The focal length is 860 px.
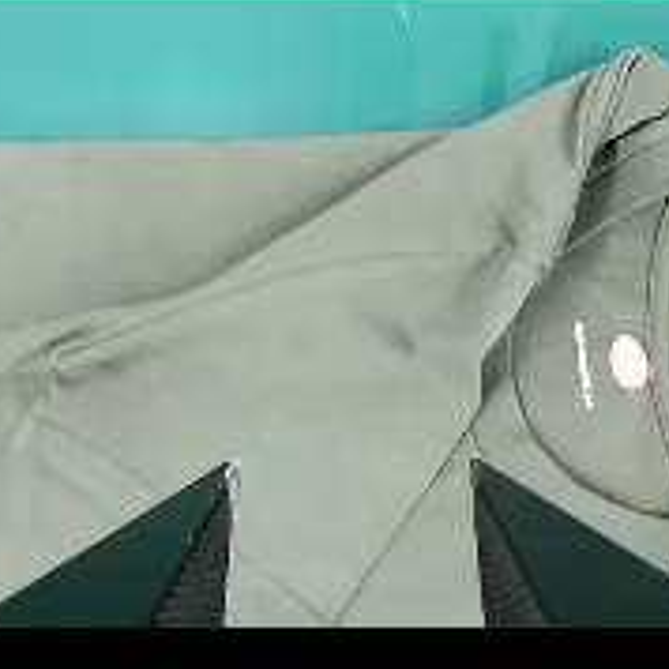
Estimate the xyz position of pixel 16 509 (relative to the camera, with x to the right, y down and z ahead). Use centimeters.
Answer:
(-15.0, 8.3, 40.1)

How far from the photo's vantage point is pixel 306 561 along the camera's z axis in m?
0.379

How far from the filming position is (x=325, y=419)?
1.243ft

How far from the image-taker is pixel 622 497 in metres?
0.357

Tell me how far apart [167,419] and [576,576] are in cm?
29.0

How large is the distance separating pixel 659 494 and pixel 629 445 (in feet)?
0.075

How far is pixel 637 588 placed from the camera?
11.6cm

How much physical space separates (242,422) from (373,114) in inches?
5.84

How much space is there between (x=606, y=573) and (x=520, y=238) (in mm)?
235

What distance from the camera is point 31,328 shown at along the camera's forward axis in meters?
0.403

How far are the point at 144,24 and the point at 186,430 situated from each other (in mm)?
189

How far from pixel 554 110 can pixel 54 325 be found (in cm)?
24.0

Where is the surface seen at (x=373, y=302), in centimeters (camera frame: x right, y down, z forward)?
(1.7, -1.4, 37.4)

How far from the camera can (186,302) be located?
390 millimetres

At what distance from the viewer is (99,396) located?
0.396 m

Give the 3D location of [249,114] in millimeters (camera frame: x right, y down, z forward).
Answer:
(-38, -99, 391)

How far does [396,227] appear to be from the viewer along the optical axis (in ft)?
1.211

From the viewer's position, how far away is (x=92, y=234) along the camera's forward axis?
0.400 metres
